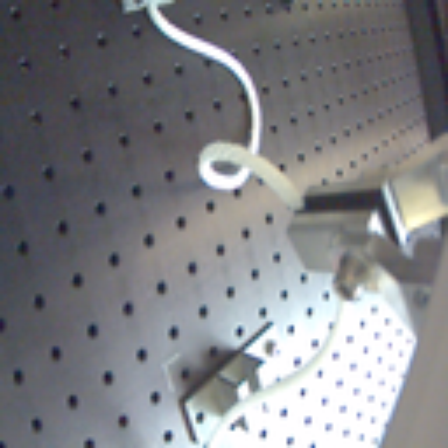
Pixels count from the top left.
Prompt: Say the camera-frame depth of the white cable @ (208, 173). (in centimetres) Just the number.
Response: 23.4

